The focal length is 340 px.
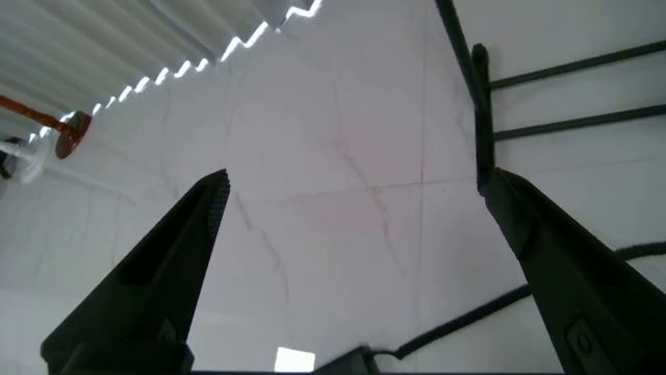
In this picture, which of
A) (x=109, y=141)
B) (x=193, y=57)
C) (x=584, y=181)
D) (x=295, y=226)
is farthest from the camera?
(x=109, y=141)

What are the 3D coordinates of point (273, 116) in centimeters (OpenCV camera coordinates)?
(-21.3, -26.0, 124.6)

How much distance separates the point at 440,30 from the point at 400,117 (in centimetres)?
29.0

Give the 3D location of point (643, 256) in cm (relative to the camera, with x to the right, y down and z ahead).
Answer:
(54.3, 12.2, 58.4)

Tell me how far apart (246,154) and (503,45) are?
880mm

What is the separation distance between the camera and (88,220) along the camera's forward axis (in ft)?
5.566

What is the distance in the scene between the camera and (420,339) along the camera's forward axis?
0.717 metres

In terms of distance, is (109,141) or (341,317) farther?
(109,141)

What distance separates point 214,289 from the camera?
3.533 ft

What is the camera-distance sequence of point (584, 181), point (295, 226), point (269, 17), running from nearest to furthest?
1. point (584, 181)
2. point (295, 226)
3. point (269, 17)

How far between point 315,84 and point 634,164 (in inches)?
35.12

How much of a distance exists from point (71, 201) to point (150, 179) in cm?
74.9

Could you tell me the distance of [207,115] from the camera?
148.6cm

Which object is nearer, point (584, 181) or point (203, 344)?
point (584, 181)

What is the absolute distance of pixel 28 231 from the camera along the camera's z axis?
2.082 metres

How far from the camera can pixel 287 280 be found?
0.949 meters

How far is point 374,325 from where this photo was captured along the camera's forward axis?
0.780 meters

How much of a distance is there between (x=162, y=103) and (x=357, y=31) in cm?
113.1

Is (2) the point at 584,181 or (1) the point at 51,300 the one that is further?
(1) the point at 51,300

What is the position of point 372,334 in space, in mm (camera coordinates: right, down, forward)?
(94, 339, 774)

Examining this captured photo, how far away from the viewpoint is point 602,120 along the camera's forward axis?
2.257 ft

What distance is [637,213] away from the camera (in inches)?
24.09

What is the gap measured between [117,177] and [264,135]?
984mm
